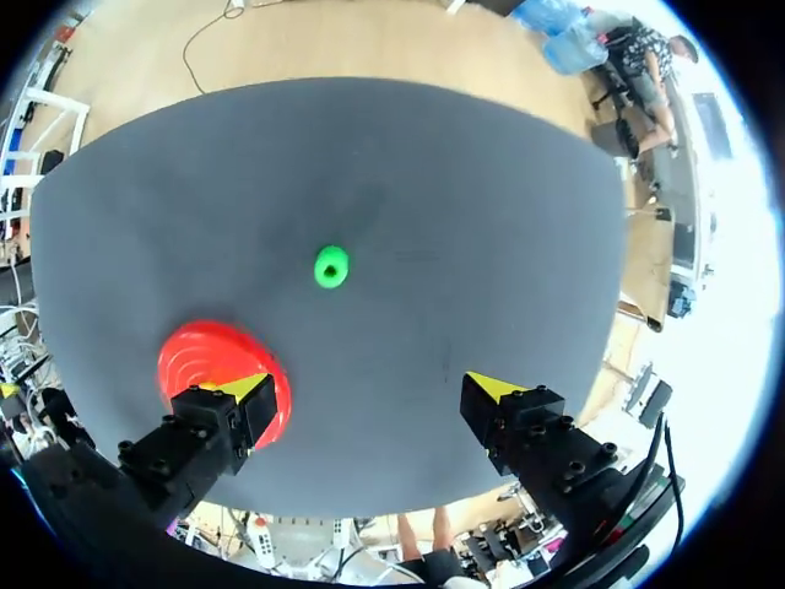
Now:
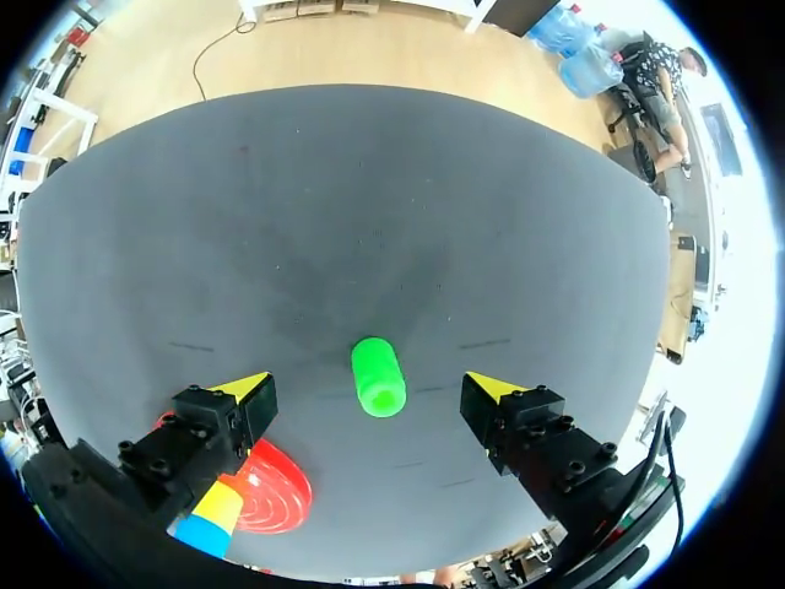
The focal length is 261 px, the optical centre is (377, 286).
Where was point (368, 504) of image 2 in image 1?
[339, 411]
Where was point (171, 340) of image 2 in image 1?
[187, 264]
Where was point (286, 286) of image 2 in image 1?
[274, 214]
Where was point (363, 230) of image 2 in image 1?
[325, 174]
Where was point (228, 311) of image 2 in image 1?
[233, 234]
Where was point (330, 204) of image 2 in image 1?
[303, 159]
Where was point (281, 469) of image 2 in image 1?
[266, 365]
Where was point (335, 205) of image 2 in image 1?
[306, 159]
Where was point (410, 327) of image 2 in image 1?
[359, 239]
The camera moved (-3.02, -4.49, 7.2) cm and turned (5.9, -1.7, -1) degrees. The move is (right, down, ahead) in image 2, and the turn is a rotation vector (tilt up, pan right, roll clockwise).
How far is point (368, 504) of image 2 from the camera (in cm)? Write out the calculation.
Match in image 1: (339, 411)
Lens distortion: too large to triangulate
Depth ≈ 19.1 cm
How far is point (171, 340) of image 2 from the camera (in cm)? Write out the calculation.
Match in image 1: (187, 264)
Lens distortion: too large to triangulate
Depth ≈ 15.0 cm
